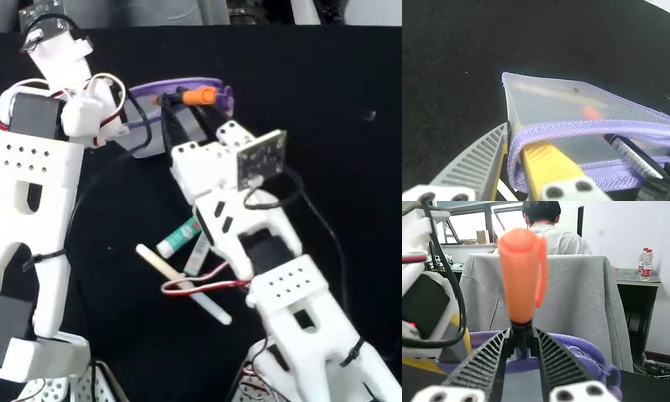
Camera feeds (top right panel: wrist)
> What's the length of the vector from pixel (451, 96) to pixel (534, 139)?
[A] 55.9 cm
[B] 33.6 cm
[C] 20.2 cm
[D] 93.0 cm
[C] 20.2 cm
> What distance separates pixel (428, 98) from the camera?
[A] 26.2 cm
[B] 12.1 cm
[A] 26.2 cm
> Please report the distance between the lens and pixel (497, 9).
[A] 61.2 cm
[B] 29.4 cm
[B] 29.4 cm
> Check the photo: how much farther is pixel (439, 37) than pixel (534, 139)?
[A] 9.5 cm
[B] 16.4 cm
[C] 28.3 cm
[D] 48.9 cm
[B] 16.4 cm
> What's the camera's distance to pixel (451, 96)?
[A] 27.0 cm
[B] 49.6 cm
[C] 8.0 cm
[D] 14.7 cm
[A] 27.0 cm
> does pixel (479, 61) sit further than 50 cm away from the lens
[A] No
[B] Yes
[A] No
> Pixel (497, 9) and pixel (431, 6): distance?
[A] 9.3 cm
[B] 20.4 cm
[A] 9.3 cm
